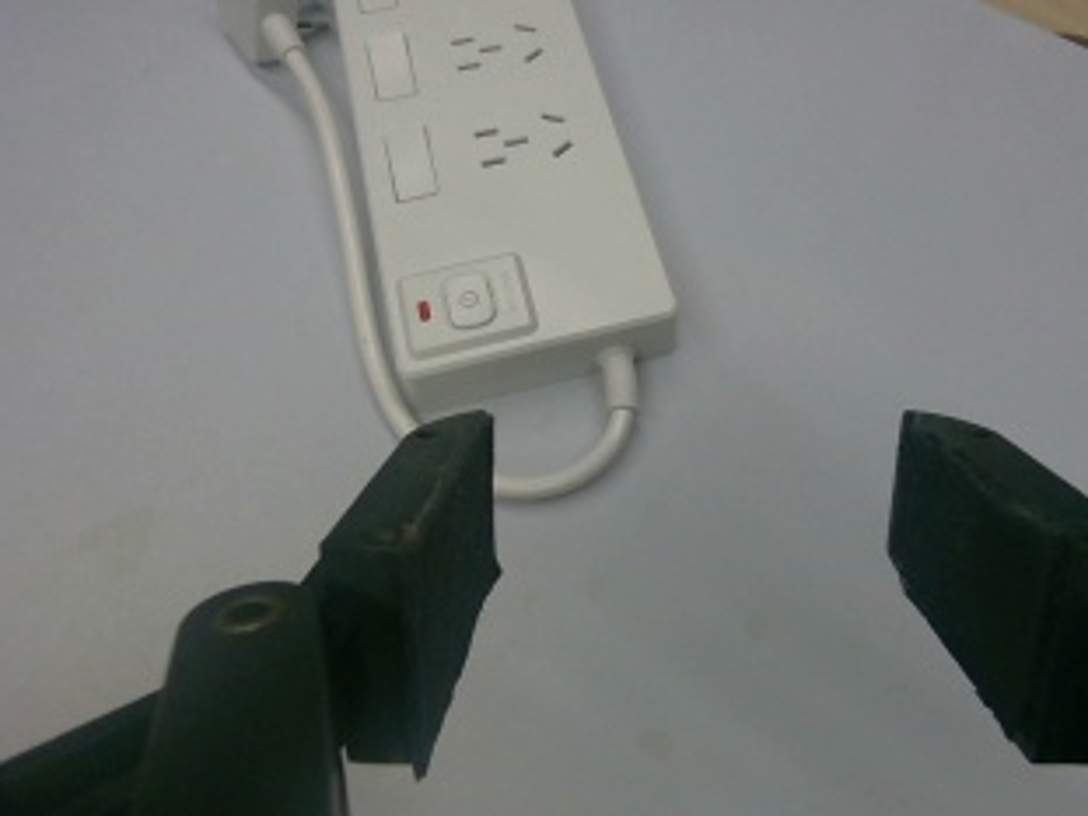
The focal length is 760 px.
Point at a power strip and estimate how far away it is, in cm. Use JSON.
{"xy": [519, 264], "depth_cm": 23.2}
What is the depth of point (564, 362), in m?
0.234
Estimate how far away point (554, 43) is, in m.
0.271
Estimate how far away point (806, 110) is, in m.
0.290
